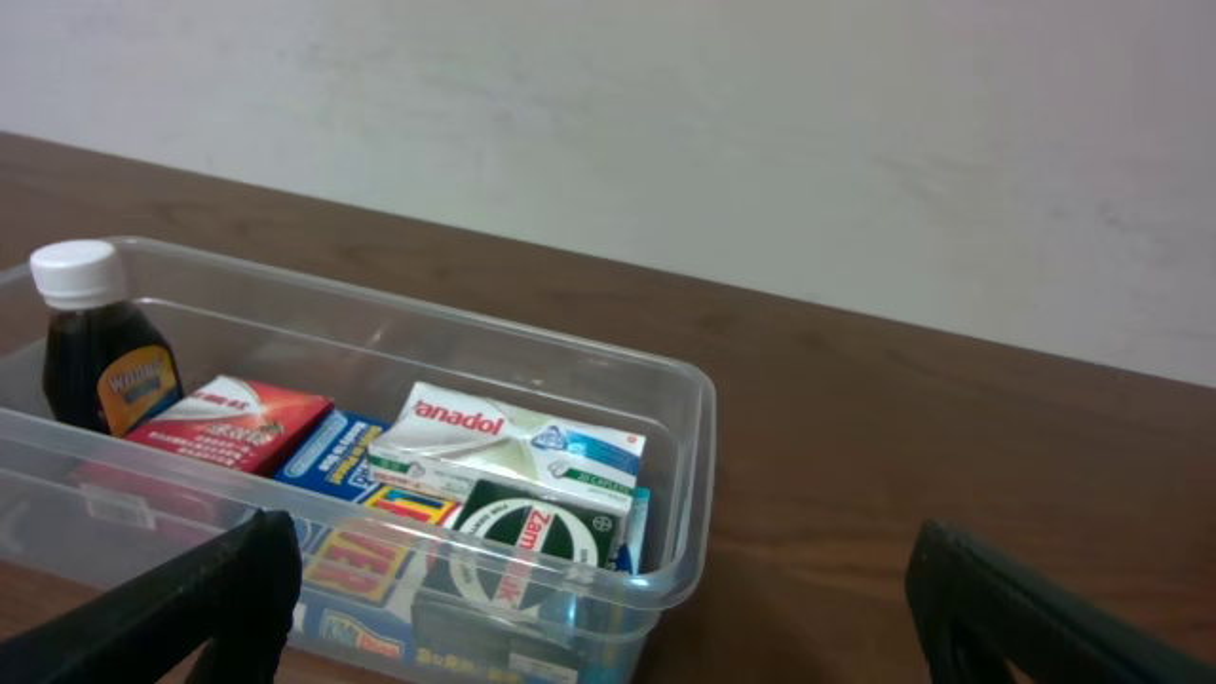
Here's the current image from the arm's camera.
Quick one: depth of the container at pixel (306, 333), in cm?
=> Approx. 32.5 centimetres.
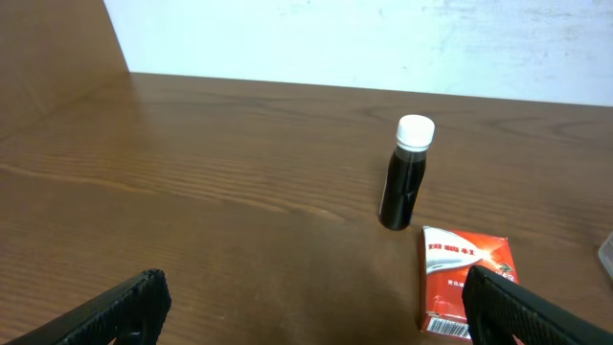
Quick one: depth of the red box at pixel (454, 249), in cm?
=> Approx. 25.8 centimetres.
